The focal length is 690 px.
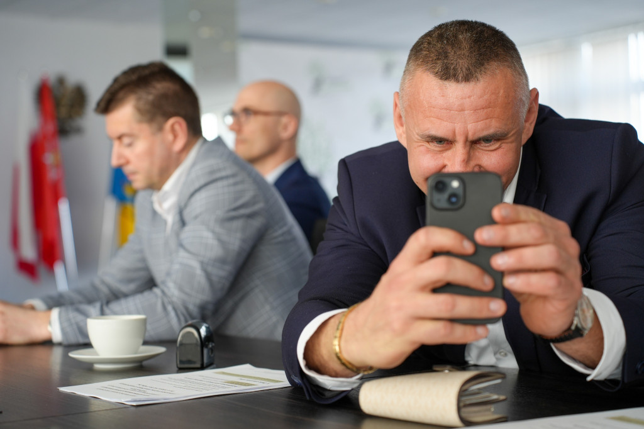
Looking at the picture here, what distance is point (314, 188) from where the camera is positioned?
3496 millimetres

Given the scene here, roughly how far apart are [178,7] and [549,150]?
5359 mm

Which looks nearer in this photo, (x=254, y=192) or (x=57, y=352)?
(x=57, y=352)

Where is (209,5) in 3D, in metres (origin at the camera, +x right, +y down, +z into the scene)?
(-0.98, -1.82, 6.07)

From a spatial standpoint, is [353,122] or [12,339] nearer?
[12,339]

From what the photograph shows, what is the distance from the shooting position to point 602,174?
1.27 meters

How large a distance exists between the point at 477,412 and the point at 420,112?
22.6 inches

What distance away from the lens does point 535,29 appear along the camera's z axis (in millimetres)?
7938

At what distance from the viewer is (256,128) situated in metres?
3.97

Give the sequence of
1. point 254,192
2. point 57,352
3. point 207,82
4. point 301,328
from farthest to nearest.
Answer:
point 207,82 > point 254,192 > point 57,352 > point 301,328

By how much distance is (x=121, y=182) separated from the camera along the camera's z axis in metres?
6.43

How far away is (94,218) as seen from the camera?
22.1ft

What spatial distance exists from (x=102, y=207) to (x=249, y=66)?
8.22 feet

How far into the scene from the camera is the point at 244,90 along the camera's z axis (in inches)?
162

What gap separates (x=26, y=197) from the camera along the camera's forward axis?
6129 millimetres

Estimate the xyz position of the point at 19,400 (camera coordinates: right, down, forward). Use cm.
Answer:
(-44, 27, 101)

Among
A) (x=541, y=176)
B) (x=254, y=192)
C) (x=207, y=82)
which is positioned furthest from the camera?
(x=207, y=82)

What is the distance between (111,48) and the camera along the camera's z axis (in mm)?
6809

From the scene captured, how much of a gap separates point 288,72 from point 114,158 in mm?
6206

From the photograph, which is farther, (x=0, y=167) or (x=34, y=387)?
(x=0, y=167)

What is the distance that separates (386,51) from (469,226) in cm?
859

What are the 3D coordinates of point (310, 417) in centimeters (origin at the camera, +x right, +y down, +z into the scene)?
(-1, 25, 86)

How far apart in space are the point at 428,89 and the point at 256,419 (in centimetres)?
63
